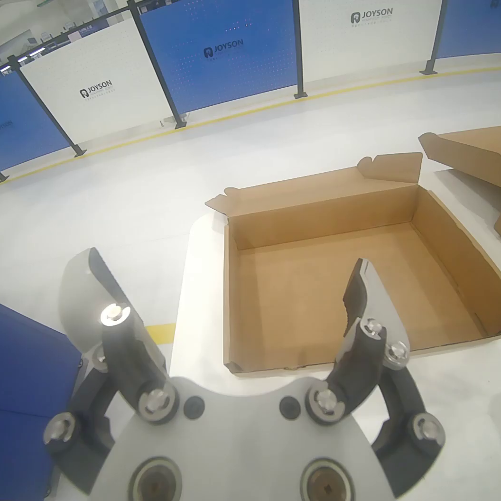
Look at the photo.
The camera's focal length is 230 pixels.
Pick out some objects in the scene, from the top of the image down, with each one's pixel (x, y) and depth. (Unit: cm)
1. white partition panel: [339, 37], 219.3 cm
2. blue partition panel: [208, 52], 225.1 cm
3. white partition panel: [103, 82], 239.6 cm

